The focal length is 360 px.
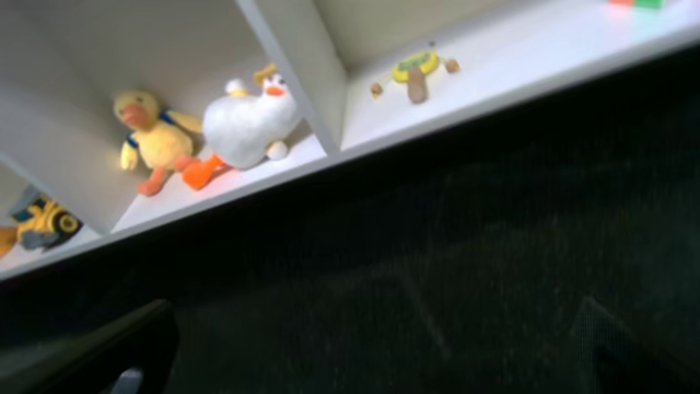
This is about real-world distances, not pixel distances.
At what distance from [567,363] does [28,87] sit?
0.576 meters

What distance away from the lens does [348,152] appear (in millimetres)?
337

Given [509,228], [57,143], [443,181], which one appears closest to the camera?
[509,228]

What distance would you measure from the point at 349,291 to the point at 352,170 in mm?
182

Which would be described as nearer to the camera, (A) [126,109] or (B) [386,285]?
(B) [386,285]

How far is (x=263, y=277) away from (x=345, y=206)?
12.1cm

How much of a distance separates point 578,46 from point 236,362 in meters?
0.405

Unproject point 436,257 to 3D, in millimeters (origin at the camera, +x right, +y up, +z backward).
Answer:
(78, -50, -313)

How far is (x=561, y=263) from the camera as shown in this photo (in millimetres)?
260

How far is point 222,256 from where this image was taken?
1.494 feet

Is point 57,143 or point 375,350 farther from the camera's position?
point 57,143

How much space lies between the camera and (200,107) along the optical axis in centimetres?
50.1

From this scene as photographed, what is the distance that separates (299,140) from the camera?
1.271 ft

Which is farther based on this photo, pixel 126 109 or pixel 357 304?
pixel 126 109

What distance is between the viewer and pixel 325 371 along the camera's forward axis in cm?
28.1

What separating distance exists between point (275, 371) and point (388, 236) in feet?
0.519

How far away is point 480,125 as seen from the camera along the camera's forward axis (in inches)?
16.28

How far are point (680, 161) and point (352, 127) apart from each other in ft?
0.888

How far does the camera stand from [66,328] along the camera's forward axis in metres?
0.504

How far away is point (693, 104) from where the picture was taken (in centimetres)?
30.8

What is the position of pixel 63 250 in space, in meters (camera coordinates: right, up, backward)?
(-0.365, -0.064, -0.456)

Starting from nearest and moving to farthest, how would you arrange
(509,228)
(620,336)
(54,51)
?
(620,336) → (509,228) → (54,51)

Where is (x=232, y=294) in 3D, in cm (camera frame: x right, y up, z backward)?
(-12.7, -10.4, -39.5)
